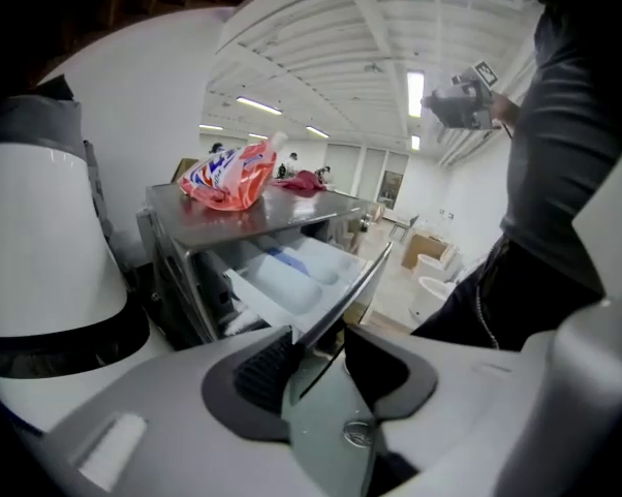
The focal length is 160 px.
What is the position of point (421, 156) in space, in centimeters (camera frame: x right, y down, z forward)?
(346.9, -294.3, 390.6)

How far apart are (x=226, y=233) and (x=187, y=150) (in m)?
1.499

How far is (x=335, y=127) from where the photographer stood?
3.864 m

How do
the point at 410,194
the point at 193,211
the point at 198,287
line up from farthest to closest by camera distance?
1. the point at 410,194
2. the point at 193,211
3. the point at 198,287

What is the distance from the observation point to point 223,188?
206 millimetres

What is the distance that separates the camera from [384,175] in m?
4.747

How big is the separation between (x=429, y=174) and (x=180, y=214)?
5.891 meters

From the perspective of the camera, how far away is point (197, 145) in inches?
41.17

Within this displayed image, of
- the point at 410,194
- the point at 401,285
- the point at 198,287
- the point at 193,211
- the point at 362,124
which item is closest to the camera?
the point at 198,287

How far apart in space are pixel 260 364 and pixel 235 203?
0.208m

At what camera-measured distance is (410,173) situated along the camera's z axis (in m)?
4.248

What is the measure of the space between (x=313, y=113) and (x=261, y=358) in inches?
184.07

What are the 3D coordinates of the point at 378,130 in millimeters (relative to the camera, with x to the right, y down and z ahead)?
(1789, -3162, 3390)

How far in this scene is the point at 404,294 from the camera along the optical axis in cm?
169.3

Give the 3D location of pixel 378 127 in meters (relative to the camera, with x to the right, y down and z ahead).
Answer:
(1.701, -3.086, 3.193)

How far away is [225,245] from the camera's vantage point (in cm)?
13.0

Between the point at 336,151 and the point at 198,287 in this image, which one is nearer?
the point at 198,287

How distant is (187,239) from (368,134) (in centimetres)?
517.8

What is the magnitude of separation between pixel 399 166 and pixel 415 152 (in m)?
0.721

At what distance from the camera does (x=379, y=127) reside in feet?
10.446

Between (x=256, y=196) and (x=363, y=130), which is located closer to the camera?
(x=256, y=196)

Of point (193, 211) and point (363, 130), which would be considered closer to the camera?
point (193, 211)

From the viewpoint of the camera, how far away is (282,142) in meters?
0.214
